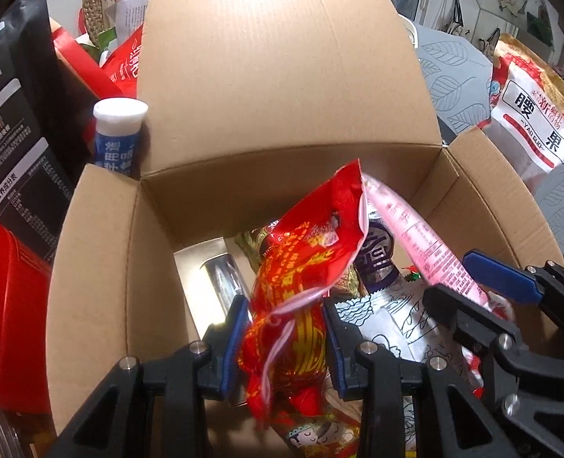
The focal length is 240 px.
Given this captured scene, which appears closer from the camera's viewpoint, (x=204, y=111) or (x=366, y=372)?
(x=366, y=372)

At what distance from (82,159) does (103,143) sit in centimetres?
4.6

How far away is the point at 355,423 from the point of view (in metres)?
0.101

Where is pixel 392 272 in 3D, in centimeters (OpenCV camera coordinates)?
(6.9, 2.7, 13.6)

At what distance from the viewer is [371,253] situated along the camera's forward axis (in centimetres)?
14.2

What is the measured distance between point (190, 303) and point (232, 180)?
0.262 feet

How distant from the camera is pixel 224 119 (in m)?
0.130

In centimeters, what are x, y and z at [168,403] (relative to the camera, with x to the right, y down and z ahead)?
(-3.1, 4.8, 4.7)

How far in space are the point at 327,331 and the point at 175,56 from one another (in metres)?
0.184

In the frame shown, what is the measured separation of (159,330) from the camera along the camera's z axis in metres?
0.110

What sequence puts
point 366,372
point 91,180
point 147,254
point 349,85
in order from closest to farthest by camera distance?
point 366,372, point 91,180, point 147,254, point 349,85

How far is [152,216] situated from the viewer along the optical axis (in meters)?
0.138

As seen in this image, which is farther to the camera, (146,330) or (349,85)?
(349,85)

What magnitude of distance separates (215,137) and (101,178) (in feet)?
0.231

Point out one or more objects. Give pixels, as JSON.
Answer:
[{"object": "red snack bag", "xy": [304, 249]}]

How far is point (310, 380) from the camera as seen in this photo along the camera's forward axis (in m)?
0.096

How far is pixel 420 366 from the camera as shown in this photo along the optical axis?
0.216 ft

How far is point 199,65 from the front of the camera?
121 millimetres
